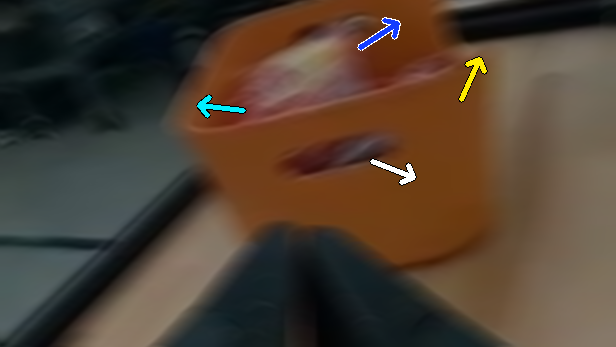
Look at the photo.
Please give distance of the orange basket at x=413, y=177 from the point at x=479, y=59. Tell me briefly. About 7.3 cm.
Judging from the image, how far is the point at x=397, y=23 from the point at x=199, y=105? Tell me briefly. Roughly 22.6 cm in a straight line.
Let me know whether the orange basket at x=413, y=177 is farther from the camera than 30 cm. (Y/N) Y
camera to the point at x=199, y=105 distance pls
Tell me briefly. Estimated at 46.4 cm.
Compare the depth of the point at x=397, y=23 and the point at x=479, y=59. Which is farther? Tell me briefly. The point at x=397, y=23, by depth.
